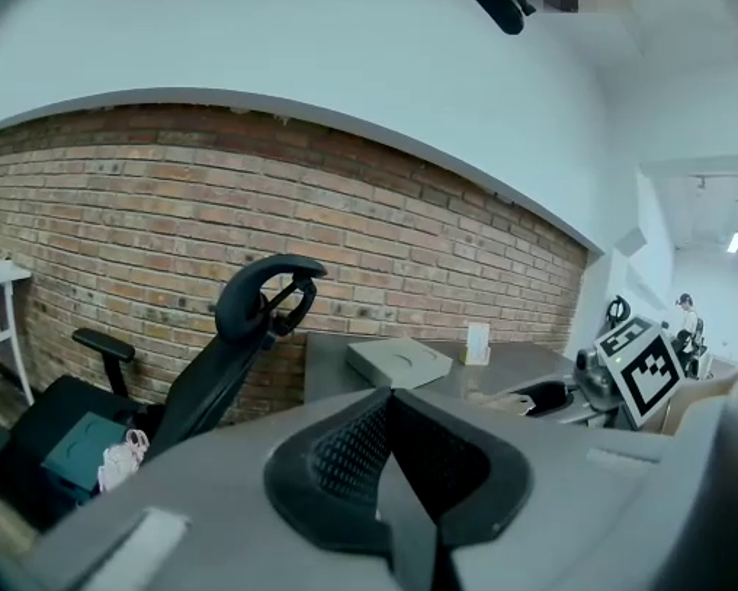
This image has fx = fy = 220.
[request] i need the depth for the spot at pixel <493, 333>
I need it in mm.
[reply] about 956 mm
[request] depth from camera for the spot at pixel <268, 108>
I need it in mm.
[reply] about 493 mm
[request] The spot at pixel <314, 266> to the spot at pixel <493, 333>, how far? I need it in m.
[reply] about 0.956 m
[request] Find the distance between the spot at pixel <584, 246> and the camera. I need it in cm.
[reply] about 97.2 cm
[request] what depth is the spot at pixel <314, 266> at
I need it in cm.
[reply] about 32.4 cm
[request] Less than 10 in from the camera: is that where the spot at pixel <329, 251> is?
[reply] no
